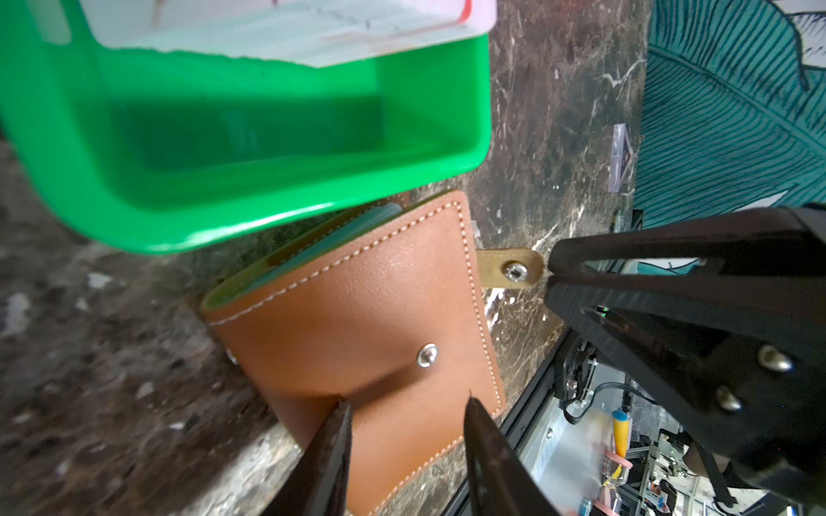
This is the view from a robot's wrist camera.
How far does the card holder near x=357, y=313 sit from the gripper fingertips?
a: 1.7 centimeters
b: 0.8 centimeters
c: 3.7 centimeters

c

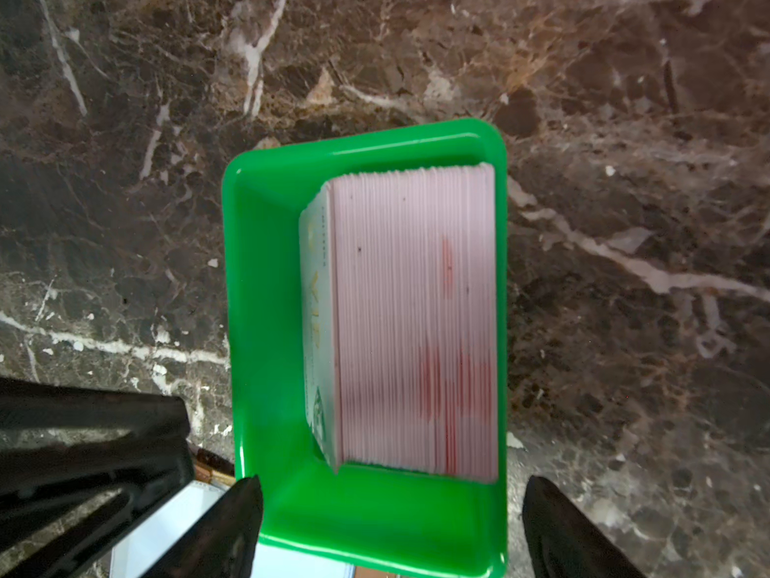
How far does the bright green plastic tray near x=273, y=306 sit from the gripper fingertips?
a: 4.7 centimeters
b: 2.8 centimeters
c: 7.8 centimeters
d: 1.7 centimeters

c

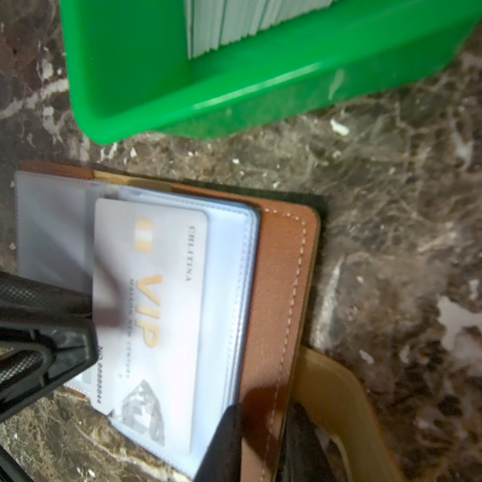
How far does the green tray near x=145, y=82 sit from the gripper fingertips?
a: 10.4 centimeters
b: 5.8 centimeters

a

